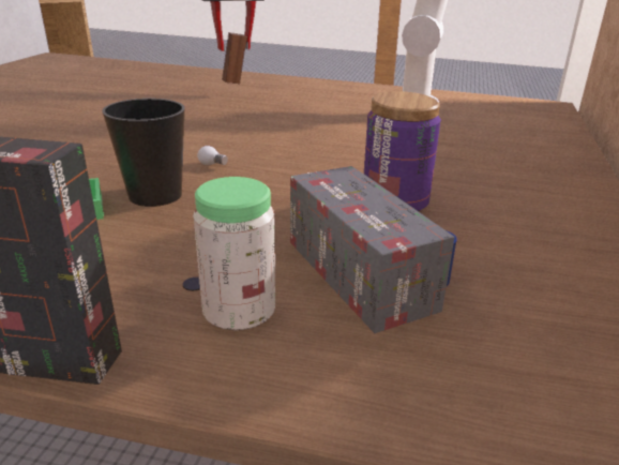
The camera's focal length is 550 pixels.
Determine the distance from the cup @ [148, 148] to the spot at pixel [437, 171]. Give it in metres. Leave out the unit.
0.401
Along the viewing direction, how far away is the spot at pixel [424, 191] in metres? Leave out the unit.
0.662
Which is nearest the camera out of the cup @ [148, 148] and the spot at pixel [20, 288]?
spot at pixel [20, 288]
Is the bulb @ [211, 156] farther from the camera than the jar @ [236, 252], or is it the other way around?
bulb
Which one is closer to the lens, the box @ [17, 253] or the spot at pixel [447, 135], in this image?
box @ [17, 253]
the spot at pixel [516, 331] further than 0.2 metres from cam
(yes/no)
Yes.
